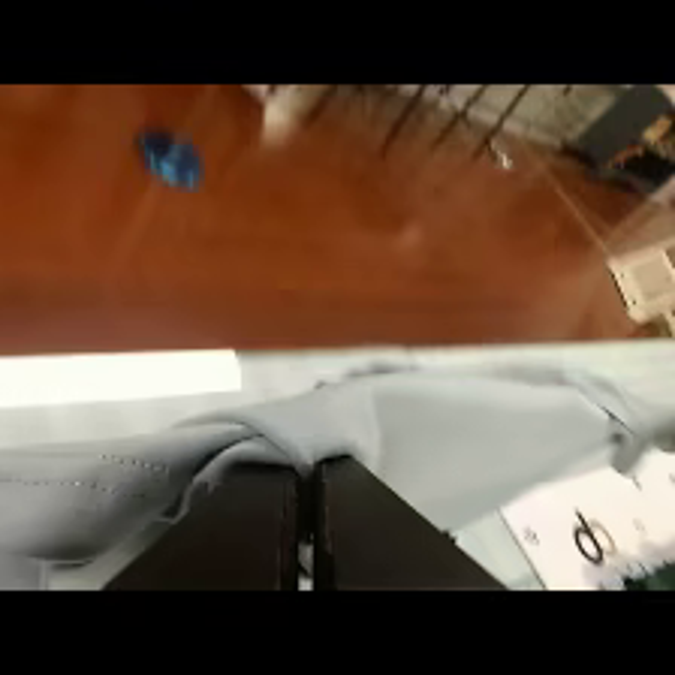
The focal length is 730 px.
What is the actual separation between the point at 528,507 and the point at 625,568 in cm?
19.2

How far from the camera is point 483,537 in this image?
3.180ft

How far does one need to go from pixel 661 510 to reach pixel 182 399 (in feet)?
3.110

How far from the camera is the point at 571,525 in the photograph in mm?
1106

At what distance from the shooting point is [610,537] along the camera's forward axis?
1148 mm

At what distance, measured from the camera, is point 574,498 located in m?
1.165

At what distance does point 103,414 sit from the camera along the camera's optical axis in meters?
0.746

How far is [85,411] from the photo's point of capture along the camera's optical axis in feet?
2.412

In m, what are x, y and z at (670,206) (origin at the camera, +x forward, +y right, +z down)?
(5.868, 2.888, -1.160)

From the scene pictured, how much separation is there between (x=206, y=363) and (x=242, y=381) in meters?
0.051

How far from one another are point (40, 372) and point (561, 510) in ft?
2.626

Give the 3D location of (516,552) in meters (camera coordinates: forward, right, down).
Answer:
(0.993, 0.278, 0.280)

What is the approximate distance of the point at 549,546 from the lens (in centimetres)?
104.1

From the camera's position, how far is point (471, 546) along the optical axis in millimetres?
945

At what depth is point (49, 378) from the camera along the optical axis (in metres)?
0.731

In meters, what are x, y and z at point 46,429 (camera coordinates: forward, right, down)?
(0.699, -0.259, 0.078)

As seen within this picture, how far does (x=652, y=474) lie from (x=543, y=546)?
46.9 cm
